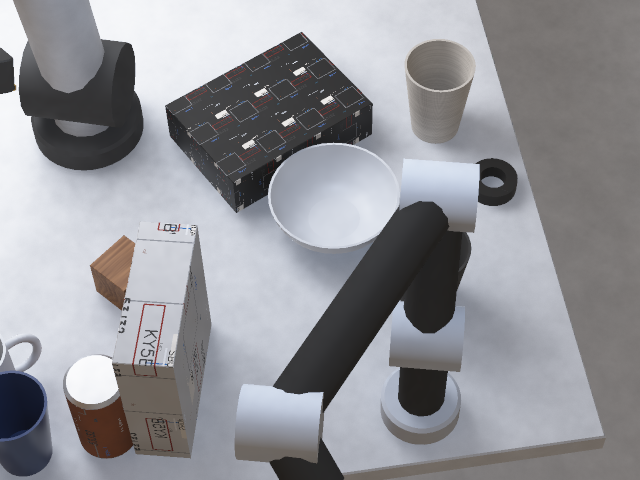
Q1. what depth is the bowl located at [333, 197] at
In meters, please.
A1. 1.76 meters

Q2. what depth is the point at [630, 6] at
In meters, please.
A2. 2.77 meters

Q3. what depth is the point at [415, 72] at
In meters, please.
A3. 1.78 meters

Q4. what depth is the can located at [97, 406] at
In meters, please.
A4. 1.46 meters

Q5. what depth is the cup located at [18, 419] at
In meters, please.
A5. 1.56 meters

